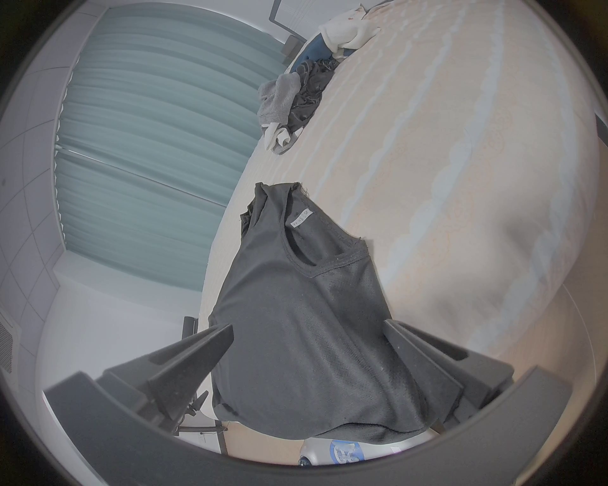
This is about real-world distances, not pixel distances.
[INFO] point (339, 179) → point (186, 348) length: 20.5 centimetres
[INFO] estimated 3D distance, point (260, 186) to point (298, 238): 22.4 centimetres
[INFO] 3D dist point (396, 192) to point (177, 199): 203.4 centimetres
[INFO] more remote of point (287, 151) and point (396, 192): point (287, 151)
[INFO] distance from camera to point (339, 179): 18.9 centimetres
[INFO] depth of point (260, 186): 37.0 centimetres
[INFO] nearest pick (point (186, 348), point (177, 199)): point (186, 348)
